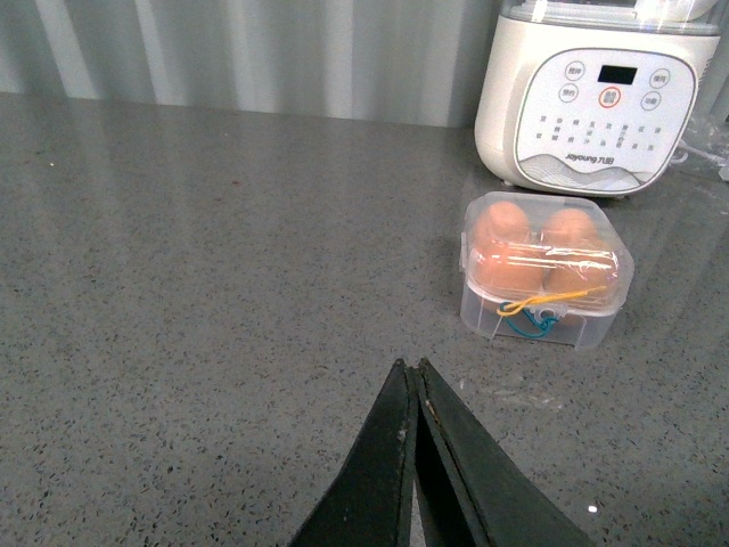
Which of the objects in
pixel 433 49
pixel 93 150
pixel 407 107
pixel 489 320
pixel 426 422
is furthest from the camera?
pixel 407 107

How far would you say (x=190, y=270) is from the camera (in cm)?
35.5

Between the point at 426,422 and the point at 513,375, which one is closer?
the point at 426,422

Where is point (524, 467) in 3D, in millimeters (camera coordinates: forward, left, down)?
(224, -80, 93)

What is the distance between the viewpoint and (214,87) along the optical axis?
2.403 ft

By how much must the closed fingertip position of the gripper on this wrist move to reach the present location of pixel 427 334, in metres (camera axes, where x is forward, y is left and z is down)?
(0.204, -0.034, 0.015)

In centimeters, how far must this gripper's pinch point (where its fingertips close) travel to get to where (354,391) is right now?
16.4

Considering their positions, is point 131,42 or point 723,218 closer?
point 723,218

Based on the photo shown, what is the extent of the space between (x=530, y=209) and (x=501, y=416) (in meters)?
0.157

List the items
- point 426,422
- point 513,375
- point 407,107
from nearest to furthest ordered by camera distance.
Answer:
point 426,422, point 513,375, point 407,107

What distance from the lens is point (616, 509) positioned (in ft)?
0.685

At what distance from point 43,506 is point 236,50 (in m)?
0.678

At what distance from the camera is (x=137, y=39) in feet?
2.295

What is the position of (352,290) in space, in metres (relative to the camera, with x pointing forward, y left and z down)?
(0.344, 0.009, 0.007)

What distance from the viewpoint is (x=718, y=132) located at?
23.89 inches

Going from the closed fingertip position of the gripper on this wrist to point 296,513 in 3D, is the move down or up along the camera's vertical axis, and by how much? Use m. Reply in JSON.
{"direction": "down", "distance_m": 0.081}

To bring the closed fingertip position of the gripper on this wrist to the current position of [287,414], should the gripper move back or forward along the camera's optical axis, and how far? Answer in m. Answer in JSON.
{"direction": "forward", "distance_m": 0.143}

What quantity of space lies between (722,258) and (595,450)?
0.307 m

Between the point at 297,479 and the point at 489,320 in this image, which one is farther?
the point at 489,320

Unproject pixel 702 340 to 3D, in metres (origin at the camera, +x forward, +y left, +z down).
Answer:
(0.317, -0.239, 0.042)

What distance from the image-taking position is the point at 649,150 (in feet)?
1.462

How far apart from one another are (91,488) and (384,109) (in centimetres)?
65.7

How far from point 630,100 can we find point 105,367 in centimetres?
48.5

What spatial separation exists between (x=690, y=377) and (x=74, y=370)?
14.78 inches

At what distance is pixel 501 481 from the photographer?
6.5 centimetres

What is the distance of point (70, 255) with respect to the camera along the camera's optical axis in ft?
1.190

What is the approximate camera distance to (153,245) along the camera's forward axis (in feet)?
1.257
